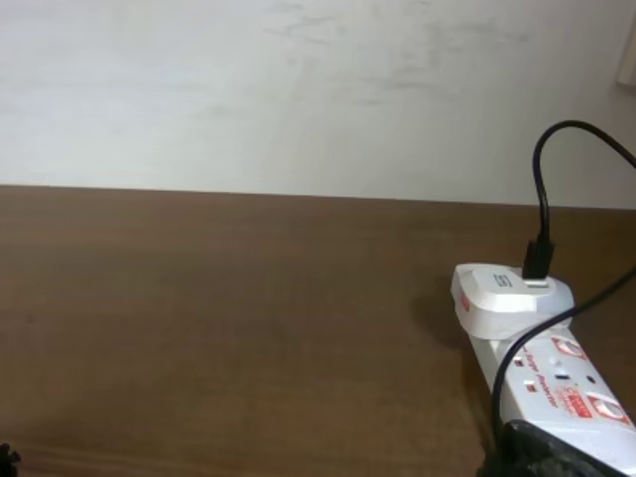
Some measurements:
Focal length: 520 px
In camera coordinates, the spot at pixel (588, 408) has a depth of 12.4 in.
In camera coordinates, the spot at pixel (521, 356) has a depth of 13.9 in.
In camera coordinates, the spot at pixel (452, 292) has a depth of 16.9 in.
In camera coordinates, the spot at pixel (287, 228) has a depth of 21.8 in.
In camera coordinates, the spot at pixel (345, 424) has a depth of 12.5 in.
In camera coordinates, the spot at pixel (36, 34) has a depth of 21.0 in.
